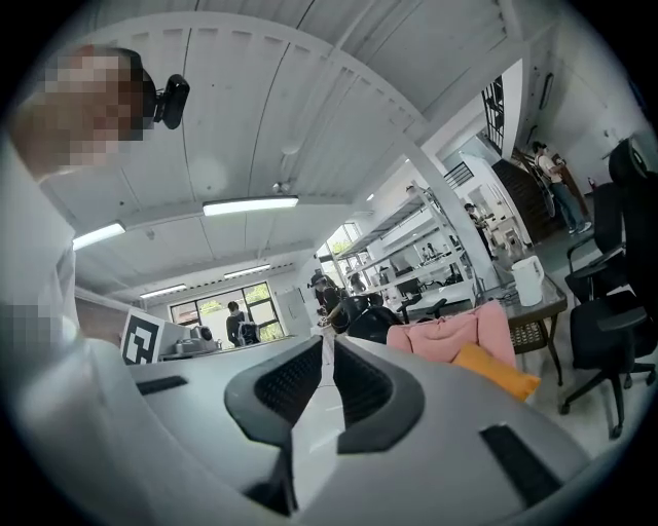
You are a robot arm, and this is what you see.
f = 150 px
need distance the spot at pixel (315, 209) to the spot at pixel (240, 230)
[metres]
1.48 meters
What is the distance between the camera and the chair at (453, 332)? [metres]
0.58 meters
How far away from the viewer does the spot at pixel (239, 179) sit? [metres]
1.63 meters
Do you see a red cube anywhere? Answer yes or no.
No
